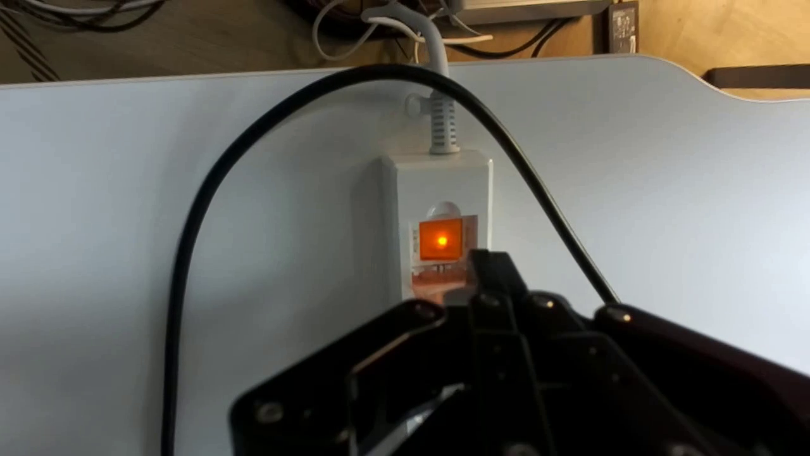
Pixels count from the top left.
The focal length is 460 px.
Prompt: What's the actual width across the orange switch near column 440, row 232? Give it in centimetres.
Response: 2.0 centimetres.

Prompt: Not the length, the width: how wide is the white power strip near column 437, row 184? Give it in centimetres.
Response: 5.0 centimetres.

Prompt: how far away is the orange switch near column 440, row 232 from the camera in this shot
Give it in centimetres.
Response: 21.8 centimetres.

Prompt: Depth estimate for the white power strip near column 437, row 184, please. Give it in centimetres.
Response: 21.0 centimetres.

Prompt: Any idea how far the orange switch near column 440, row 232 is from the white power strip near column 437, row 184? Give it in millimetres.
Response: 23 millimetres.

